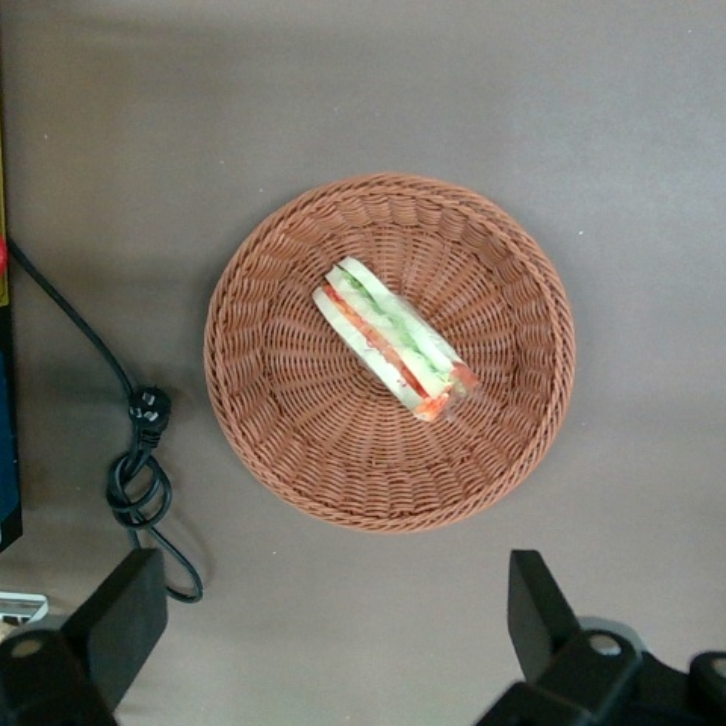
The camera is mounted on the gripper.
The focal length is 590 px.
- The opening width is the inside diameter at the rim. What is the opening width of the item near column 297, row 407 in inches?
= 10.7
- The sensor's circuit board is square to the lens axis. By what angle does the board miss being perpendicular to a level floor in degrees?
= 75
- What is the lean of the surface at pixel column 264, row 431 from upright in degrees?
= 31
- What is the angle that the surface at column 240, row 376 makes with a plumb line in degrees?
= 29
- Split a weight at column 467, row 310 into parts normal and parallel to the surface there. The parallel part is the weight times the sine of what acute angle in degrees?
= 8
